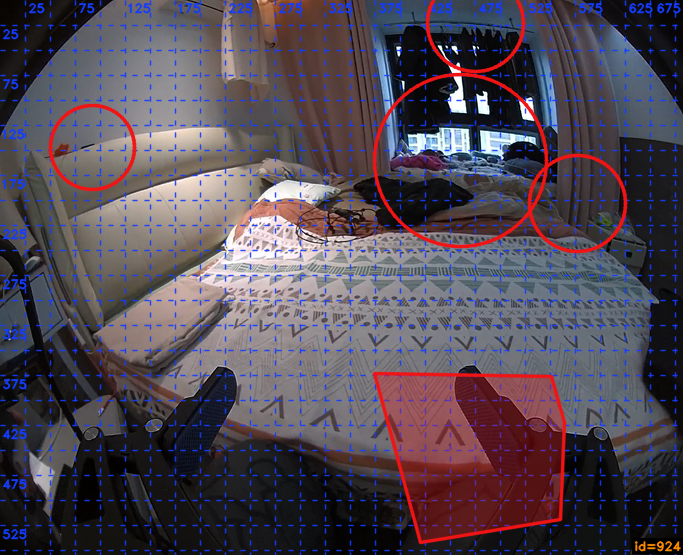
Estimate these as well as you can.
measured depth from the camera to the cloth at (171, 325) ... 504 millimeters.
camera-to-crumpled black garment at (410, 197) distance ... 1088 millimeters.
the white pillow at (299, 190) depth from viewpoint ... 1252 millimeters.
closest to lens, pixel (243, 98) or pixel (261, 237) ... Pixel (261, 237).
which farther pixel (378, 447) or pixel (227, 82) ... Pixel (227, 82).
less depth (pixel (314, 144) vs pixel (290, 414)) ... Pixel (290, 414).
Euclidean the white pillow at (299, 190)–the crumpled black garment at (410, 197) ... 556 millimeters.
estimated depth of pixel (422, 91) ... 1522 millimeters.
